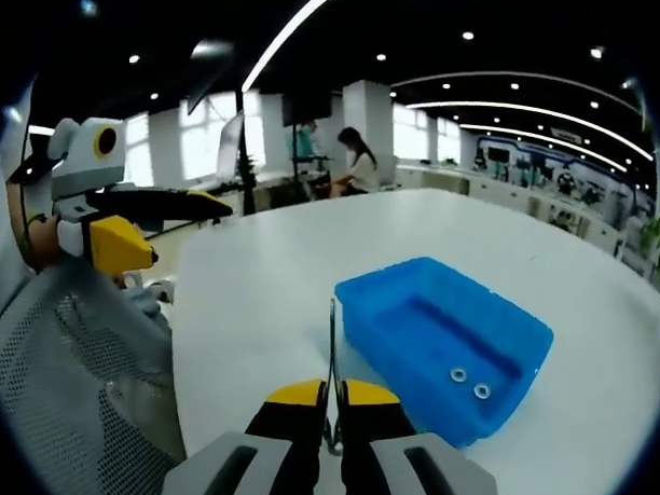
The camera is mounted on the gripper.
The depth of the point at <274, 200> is 2.73 metres.
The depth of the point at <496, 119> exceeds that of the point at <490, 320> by 3.80 metres.
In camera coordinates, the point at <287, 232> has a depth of 0.50 metres.
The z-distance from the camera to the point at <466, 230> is 0.49 metres.
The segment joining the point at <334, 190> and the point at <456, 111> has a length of 5.13 metres.
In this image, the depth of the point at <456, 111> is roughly 4.56 metres.
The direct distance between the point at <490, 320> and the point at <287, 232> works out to 0.43 metres.
